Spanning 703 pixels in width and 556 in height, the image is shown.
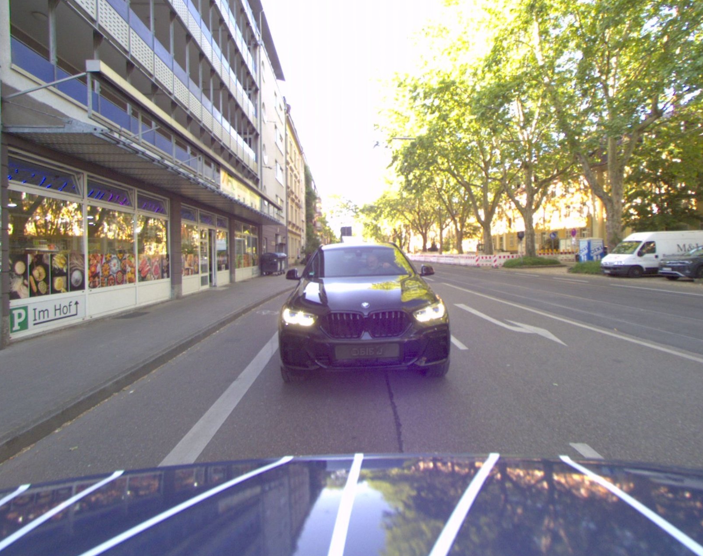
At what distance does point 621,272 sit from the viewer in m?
20.0

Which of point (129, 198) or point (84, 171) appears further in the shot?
point (129, 198)

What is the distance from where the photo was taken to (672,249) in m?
19.6

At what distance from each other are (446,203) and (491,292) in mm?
42189

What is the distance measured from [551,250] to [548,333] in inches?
1441

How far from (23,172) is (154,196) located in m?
3.86

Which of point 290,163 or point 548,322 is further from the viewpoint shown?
point 290,163

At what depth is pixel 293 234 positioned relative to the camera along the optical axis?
136 ft

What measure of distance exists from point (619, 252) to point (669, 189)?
43.9ft

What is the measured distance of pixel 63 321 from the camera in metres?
7.48

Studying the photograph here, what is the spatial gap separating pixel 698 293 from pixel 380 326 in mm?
15378

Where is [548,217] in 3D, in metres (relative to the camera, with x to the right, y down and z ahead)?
(26.43, -8.14, 52.61)

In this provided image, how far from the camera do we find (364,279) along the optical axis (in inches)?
257

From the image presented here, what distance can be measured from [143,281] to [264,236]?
15.2 meters

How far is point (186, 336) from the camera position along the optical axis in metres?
7.83

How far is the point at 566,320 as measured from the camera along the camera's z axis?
349 inches

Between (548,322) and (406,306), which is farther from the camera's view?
(548,322)

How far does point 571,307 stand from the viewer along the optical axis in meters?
10.7

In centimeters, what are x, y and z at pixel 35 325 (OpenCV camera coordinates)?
(-522, 77, 681)

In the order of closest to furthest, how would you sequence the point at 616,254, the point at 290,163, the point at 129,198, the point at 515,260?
1. the point at 129,198
2. the point at 616,254
3. the point at 515,260
4. the point at 290,163

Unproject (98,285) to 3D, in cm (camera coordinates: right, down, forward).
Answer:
(-527, 13, 853)

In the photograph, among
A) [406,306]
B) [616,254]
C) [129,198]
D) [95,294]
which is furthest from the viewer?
[616,254]

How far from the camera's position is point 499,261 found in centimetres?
3777
